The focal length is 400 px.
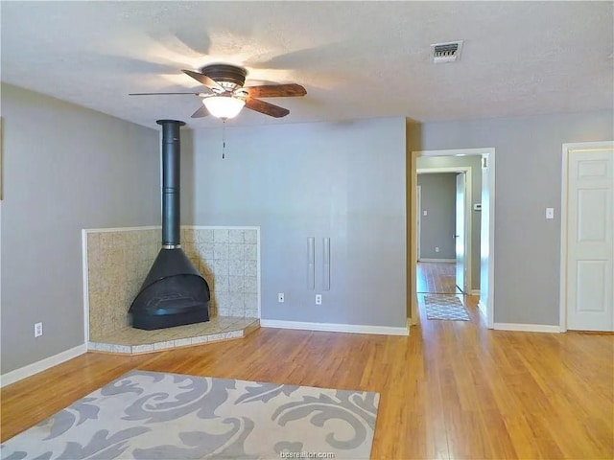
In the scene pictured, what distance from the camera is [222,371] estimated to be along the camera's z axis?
3396 millimetres

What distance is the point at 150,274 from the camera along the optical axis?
4.43m

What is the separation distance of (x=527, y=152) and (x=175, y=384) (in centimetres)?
428

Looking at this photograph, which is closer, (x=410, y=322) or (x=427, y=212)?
(x=410, y=322)

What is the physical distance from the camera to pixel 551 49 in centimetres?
252

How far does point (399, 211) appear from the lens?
14.4ft

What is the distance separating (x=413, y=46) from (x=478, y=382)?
8.24 feet

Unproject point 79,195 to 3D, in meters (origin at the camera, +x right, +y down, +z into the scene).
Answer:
(-2.17, -0.32, 3.81)

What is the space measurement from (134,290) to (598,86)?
4971 mm

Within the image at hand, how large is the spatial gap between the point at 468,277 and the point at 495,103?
342cm

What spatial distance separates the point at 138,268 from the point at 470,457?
3.85m

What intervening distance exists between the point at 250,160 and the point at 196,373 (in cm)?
254

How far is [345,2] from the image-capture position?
1932 millimetres

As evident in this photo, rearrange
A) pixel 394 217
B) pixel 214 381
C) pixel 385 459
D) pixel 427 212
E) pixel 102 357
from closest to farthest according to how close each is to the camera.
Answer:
pixel 385 459, pixel 214 381, pixel 102 357, pixel 394 217, pixel 427 212

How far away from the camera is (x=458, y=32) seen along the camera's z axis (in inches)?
88.4

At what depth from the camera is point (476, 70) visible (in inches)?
113

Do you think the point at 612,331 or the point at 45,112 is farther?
the point at 612,331

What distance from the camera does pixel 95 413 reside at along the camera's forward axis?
2.66m

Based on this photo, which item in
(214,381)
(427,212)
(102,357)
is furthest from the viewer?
(427,212)

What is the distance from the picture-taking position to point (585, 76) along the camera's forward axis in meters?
3.04

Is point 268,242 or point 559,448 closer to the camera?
point 559,448

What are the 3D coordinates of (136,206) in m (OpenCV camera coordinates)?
(-1.97, -0.27, 4.62)

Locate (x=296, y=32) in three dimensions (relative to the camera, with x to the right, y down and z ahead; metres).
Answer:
(-0.06, -1.11, 2.23)
